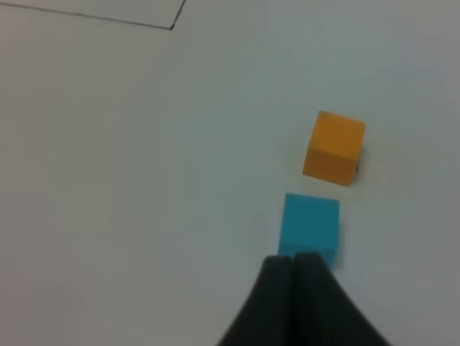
Distance the end effector must still advance to draw even with the orange cube at (334,147)? Answer: I'd say 269 mm.
Project the fingertip-to-blue cube at (310,226) vector onto the approach axis: how long is it? Answer: Close to 209 mm.
Is the orange cube at (334,147) left or right of the gripper, and by how much? Answer: Estimate: 54 mm to the right.
